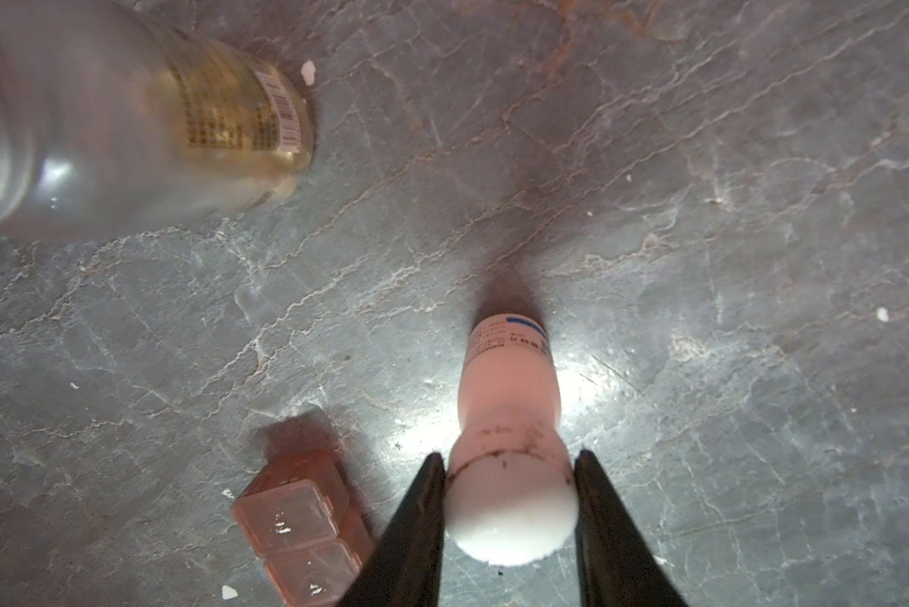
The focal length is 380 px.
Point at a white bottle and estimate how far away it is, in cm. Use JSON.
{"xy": [512, 496], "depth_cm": 8.1}
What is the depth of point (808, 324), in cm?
15.0
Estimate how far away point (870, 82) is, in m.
0.129
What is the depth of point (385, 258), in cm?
15.0
